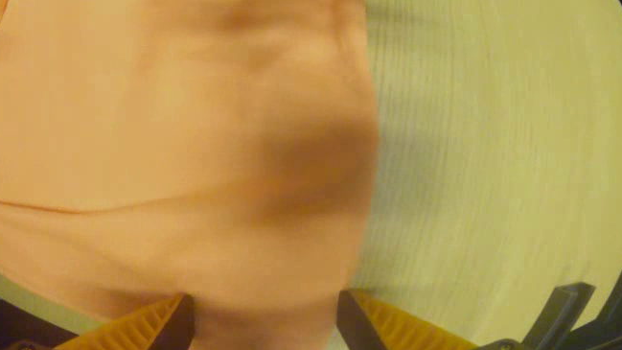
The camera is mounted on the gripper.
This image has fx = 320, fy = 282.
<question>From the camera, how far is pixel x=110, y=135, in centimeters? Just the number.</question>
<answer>10.5</answer>
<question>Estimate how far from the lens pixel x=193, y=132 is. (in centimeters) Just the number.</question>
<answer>11.1</answer>
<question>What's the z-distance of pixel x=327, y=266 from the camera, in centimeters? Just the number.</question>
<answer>12.5</answer>
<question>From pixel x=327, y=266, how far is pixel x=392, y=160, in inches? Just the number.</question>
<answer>2.2</answer>
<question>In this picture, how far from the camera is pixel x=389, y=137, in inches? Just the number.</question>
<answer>4.9</answer>
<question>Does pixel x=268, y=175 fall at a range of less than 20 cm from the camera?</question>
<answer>Yes.</answer>
